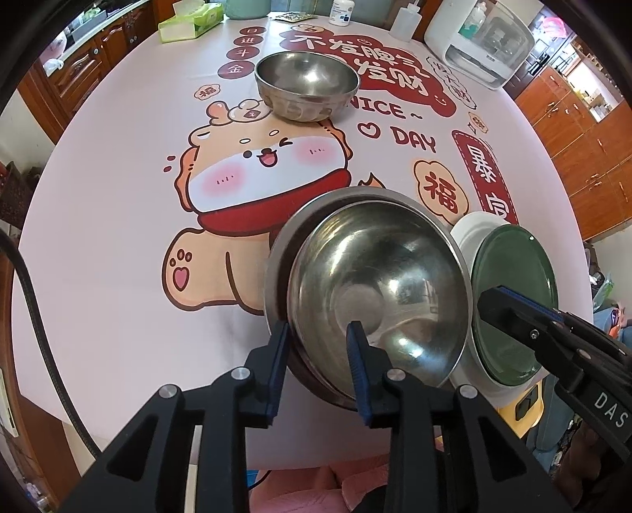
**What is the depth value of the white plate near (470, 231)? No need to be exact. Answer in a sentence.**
The camera is separated from the white plate near (470, 231) by 218 millimetres.

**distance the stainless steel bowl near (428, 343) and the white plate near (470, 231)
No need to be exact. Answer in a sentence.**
Between the stainless steel bowl near (428, 343) and the white plate near (470, 231), the distance is 147 millimetres.

